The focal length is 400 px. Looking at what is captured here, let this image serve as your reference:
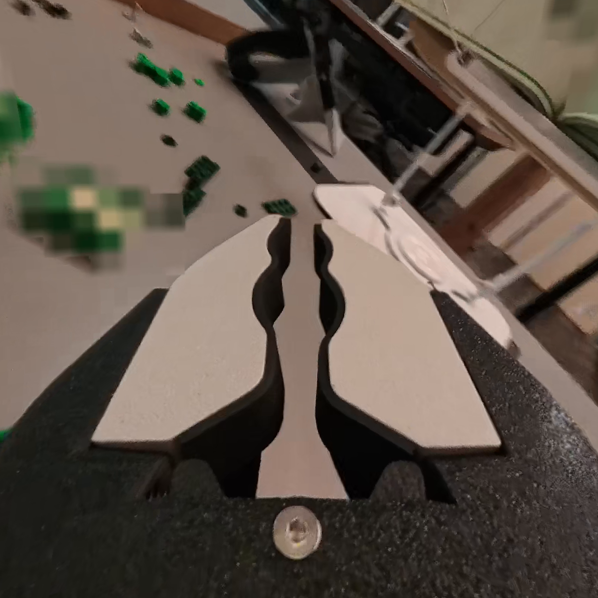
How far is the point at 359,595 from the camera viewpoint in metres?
0.048

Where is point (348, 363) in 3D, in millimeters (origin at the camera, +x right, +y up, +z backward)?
(9, -11, -78)

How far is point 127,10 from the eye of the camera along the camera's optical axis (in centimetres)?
39.5

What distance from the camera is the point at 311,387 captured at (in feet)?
0.746

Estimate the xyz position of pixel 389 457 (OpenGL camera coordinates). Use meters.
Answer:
(0.015, -0.025, -0.069)

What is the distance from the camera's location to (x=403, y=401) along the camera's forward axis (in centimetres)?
7.2

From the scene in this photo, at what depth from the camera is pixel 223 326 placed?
85 mm

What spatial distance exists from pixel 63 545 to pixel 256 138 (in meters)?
0.384

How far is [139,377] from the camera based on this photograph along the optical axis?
7.6 cm

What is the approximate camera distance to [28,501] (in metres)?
0.060

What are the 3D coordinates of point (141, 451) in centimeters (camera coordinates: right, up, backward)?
(-2.4, -2.3, -6.6)

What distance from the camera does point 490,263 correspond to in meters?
3.059

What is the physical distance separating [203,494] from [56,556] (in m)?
0.018

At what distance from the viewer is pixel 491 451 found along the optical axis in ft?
0.216
